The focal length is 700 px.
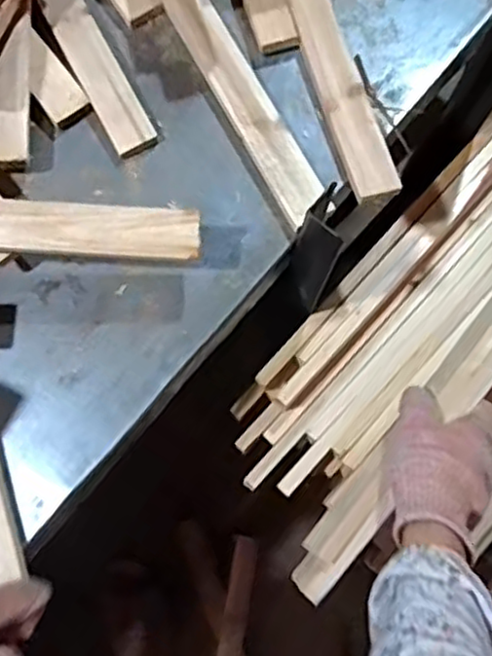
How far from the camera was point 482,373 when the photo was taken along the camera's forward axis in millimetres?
616

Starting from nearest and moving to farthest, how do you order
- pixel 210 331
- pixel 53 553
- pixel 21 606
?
pixel 21 606, pixel 210 331, pixel 53 553

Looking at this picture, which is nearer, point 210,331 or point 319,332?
point 210,331

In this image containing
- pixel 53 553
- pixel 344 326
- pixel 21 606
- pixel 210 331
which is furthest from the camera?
pixel 53 553

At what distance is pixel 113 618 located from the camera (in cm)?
117.8

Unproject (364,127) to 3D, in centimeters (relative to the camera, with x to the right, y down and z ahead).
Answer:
(10.9, -18.4, 63.0)

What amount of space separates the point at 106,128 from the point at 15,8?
13.1 cm

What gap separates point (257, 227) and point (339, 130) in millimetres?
118

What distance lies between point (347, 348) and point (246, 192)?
8.76 inches

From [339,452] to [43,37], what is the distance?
1.660ft

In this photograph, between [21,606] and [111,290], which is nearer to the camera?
[21,606]

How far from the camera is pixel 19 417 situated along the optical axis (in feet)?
1.933

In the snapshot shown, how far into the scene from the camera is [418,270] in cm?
78.2

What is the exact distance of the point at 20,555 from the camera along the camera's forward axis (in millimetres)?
558

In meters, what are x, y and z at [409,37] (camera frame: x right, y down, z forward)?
(0.159, -0.283, 0.665)

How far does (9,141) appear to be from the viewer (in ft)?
1.996

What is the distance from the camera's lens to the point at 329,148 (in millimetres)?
644

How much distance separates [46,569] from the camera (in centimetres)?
116.2

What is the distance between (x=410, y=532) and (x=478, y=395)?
0.143 meters

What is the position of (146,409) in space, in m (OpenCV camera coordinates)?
(-0.084, 0.069, 0.593)

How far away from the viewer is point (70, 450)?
0.587m

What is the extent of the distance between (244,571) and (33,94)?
0.859 m

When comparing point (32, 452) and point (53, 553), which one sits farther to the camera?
point (53, 553)
